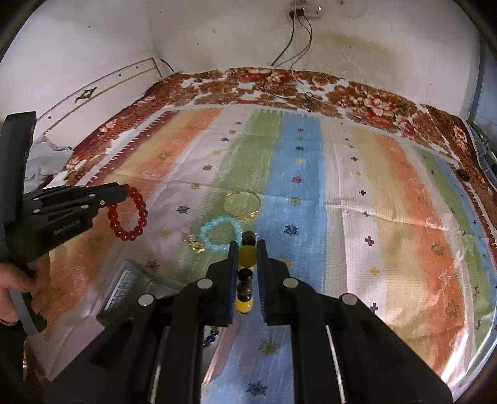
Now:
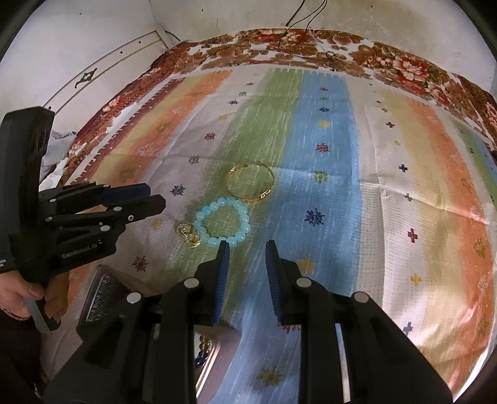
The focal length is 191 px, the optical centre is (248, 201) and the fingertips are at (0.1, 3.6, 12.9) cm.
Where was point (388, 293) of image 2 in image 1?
[351, 280]
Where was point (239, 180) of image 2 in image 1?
[233, 203]
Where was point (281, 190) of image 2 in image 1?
[266, 211]
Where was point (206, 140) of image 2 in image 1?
[204, 171]
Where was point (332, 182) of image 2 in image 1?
[304, 205]
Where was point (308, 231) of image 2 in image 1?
[287, 240]
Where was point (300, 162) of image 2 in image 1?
[280, 191]
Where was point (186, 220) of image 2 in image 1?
[191, 232]
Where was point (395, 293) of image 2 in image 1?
[358, 281]
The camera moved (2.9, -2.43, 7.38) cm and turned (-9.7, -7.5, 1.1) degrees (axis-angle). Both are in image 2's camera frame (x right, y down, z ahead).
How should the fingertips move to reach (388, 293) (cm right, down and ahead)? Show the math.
Match in image 1: (351, 280)
Lens distortion: too large to triangulate
Depth by eye ≈ 14.1 cm
Right of the camera ≈ 14.5 cm
Down from the camera ≈ 9.6 cm
From the fingertips = (right, down, depth) - fingertips = (14.5, 9.6, 14.1) - (0.1, 3.6, 12.9) = (14.4, 6.0, 1.2) cm
Would the fingertips close on that exact spot? no
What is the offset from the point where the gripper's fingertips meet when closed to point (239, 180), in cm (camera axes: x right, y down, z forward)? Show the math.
Match in image 1: (233, 203)
Lens distortion: small
Without the rotation = (233, 203) rotated by (9.7, 7.5, -1.1) degrees = (258, 170)
Disparity in x = 258 - 239 = 19 px
Pixels from centre = 258 - 248 = 10 px
Depth = (focal length · move right - pixels from centre · move ahead) / disparity = (191 · 2.9 - 10 · 7.38) / 19 = (553.9 - 73.8) / 19 = 480.1 / 19 = 25.3 cm
Right of the camera = (x - centre x) · depth / focal length = (239 - 248) · 25.3 / 191 = -1.2 cm
Down from the camera = (y - centre y) · depth / focal length = (180 - 201) · 25.3 / 191 = -2.8 cm
From the fingertips = (right, down, depth) - fingertips = (-1.2, -2.8, 25.3) - (0.1, 3.6, 12.9) = (-1.3, -6.4, 12.4) cm
Would the fingertips close on that exact spot? no
